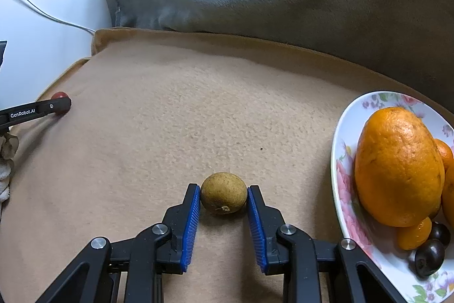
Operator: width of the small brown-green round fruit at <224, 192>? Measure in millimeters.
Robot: about 28 millimeters
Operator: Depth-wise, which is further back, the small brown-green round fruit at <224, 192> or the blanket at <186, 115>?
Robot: the blanket
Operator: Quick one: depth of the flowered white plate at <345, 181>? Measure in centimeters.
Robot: about 10 centimeters
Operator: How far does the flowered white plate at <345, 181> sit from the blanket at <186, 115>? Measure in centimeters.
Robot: about 14 centimeters
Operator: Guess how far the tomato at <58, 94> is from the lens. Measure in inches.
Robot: about 9 inches
